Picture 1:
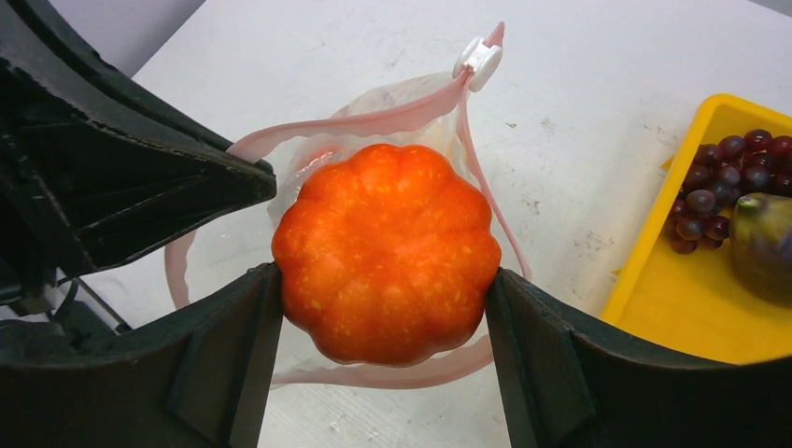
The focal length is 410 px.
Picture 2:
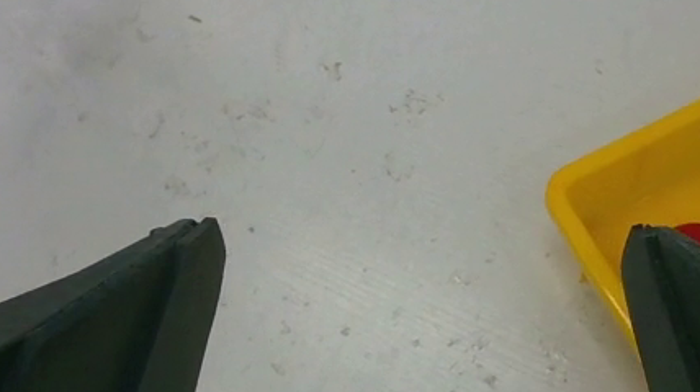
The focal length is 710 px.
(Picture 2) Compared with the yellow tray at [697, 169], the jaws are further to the left in the image.
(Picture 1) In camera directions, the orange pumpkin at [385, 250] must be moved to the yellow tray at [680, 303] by 268 mm right, 66 mm down and 246 mm forward.
